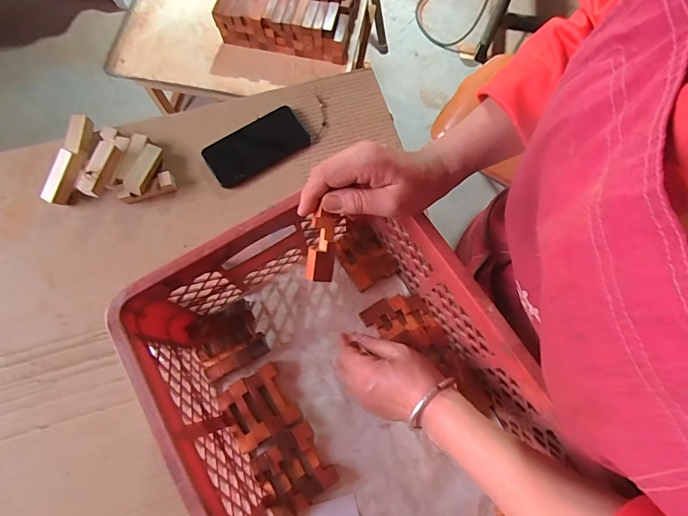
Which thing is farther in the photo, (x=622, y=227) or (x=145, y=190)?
(x=145, y=190)

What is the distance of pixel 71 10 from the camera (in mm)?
2136

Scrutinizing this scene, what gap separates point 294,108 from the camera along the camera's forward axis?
2.138ft

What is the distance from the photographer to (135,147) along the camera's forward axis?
0.604 metres

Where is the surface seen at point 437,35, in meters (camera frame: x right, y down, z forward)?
(0.400, -0.950, 1.693)

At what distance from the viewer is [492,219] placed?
1.479 ft

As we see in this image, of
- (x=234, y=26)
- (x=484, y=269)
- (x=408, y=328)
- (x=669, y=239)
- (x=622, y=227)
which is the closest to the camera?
(x=669, y=239)

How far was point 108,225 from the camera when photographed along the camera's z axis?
0.594 metres

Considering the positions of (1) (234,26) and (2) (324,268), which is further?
(1) (234,26)

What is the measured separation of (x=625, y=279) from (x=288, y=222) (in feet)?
1.063

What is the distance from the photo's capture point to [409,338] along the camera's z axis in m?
0.529

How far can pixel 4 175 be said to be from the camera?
2.009ft

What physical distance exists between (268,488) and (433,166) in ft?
1.365

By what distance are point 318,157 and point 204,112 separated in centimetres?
20.6

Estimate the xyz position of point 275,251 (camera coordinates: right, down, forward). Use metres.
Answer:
(-0.084, -0.008, 0.487)

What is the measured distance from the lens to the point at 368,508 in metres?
0.480

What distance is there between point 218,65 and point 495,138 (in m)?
0.793

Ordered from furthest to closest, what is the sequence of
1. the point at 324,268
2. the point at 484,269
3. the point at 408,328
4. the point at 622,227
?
the point at 408,328 > the point at 484,269 > the point at 324,268 > the point at 622,227

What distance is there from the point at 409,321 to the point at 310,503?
0.249m

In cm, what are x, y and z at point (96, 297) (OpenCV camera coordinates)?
(-35.1, 5.6, 56.2)

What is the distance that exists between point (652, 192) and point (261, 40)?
979 mm

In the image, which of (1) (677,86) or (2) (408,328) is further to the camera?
(2) (408,328)

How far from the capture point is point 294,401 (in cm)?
51.6
